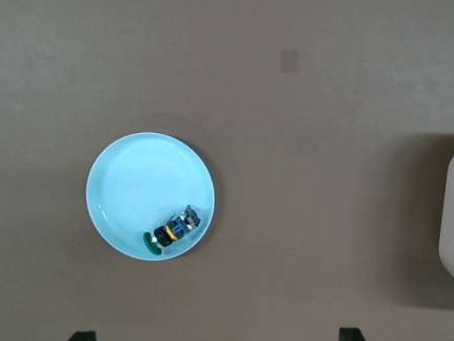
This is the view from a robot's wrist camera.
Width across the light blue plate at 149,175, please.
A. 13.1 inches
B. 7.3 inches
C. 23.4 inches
B
